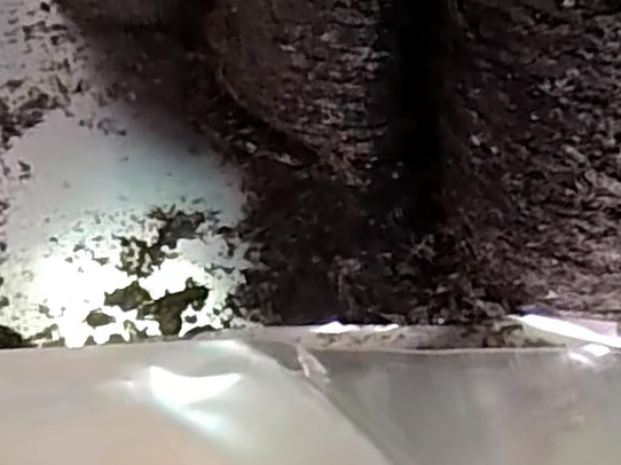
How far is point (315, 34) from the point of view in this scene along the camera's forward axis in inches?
22.23

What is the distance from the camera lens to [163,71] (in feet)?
2.386

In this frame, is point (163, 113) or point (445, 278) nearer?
point (445, 278)

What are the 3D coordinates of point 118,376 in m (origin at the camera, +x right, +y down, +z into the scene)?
(-0.119, 0.088, 0.478)

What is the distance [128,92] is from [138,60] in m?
0.040

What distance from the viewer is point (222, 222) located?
599 mm

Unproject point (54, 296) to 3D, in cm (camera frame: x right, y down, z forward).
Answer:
(-18.2, 4.5, 54.4)

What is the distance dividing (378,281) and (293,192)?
108 millimetres

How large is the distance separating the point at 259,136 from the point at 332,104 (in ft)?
0.242

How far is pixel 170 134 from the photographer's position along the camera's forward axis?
0.670 m

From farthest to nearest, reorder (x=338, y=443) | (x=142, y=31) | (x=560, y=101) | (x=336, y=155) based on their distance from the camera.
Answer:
(x=142, y=31)
(x=336, y=155)
(x=338, y=443)
(x=560, y=101)

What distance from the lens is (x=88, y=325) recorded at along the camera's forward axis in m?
0.531

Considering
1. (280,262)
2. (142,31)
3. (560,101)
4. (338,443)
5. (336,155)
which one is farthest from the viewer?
(142,31)

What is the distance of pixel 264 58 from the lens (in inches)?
23.46

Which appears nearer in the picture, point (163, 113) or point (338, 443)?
point (338, 443)

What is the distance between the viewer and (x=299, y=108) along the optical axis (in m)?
0.612

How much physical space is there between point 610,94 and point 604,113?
1.3 cm

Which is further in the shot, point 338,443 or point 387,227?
point 387,227

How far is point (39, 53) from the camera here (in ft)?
2.389

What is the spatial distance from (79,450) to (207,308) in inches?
4.99

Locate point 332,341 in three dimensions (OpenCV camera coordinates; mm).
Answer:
(14, 71, 515)

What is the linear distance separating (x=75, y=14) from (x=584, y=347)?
57.3 centimetres

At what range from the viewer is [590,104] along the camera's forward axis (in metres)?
0.413
